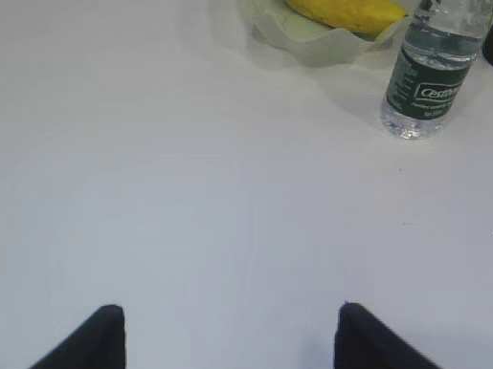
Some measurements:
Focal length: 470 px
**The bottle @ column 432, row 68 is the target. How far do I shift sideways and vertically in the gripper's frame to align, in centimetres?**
Right 16.9 centimetres and up 4.4 centimetres

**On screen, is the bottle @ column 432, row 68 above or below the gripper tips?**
Above

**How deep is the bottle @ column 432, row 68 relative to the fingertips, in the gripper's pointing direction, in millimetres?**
Approximately 308 millimetres

